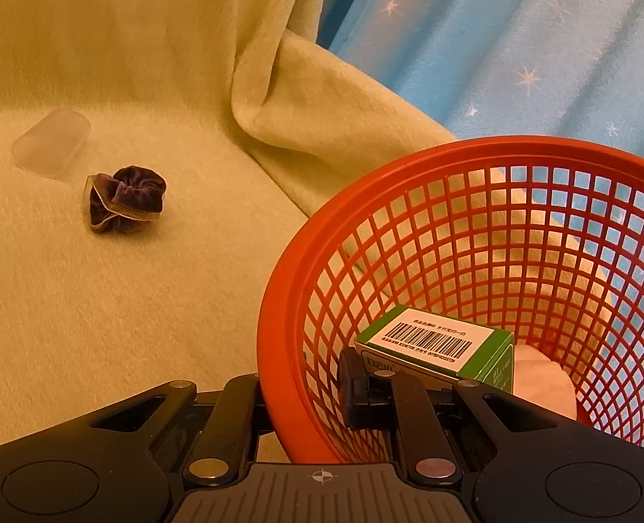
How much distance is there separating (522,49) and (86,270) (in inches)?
20.50

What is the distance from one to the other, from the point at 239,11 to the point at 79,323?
451mm

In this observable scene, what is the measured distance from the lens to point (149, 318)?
199mm

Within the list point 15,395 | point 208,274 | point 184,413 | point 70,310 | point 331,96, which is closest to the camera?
point 184,413

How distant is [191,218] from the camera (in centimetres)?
28.1

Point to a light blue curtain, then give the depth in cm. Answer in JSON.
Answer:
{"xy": [555, 11], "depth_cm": 33.1}

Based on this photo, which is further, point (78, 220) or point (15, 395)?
point (78, 220)

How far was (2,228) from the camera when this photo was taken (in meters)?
0.176

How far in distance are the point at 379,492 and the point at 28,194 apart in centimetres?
28.3

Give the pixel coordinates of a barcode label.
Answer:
(437, 343)

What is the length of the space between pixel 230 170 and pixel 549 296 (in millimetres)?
308

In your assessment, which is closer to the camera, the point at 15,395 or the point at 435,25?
the point at 15,395

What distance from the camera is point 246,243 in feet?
0.960

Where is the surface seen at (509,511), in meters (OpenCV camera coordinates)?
(0.026, 0.036, 0.040)

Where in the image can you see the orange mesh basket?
(555, 155)

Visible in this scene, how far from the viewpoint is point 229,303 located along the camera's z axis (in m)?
0.240

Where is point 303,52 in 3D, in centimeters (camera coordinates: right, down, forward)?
(-2.1, -24.1, 38.5)

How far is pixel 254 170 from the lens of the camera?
391 millimetres

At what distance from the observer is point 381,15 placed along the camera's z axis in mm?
423

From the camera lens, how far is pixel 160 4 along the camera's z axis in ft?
1.175
